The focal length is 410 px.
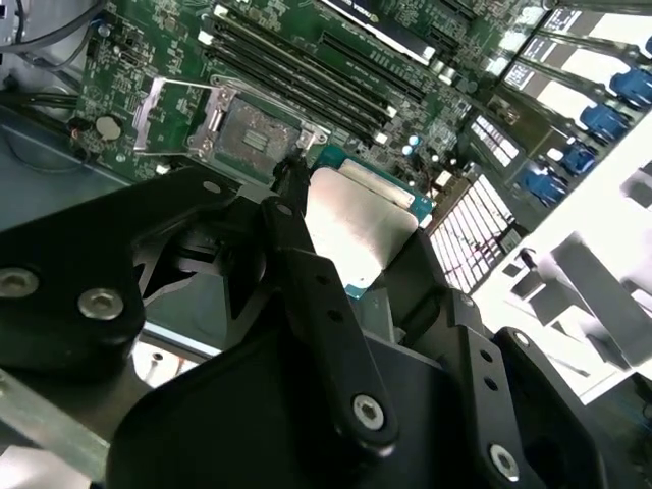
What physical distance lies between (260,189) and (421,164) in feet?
0.791

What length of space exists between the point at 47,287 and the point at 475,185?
0.300 metres

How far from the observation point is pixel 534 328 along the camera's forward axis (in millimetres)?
464

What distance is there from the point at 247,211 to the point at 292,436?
0.222 feet

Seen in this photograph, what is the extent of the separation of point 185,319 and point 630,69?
0.955ft

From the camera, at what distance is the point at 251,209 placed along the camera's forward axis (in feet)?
0.383

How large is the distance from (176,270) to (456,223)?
25.0cm

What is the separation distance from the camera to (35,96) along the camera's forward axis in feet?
1.102

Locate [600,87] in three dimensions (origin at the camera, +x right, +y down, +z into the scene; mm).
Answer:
(142, -79, 206)

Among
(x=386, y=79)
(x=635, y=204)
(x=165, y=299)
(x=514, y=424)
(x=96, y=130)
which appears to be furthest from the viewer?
(x=635, y=204)

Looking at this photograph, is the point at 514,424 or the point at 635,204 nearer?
the point at 514,424

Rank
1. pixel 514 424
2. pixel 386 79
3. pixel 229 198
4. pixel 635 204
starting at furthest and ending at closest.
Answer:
pixel 635 204 → pixel 386 79 → pixel 229 198 → pixel 514 424

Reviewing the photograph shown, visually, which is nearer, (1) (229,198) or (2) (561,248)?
(1) (229,198)

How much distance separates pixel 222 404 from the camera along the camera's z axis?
0.062 metres

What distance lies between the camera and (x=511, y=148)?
0.809 feet

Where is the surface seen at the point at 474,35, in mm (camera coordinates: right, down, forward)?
(109, -150, 292)

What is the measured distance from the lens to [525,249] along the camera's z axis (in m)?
0.211

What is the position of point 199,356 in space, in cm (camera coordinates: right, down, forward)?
(-8.3, 7.6, 26.5)

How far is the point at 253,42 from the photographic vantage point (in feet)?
0.974

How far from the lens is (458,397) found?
0.082m

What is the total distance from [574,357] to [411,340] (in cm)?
46.8

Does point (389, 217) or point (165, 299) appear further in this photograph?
point (165, 299)

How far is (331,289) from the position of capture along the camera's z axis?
0.284 feet
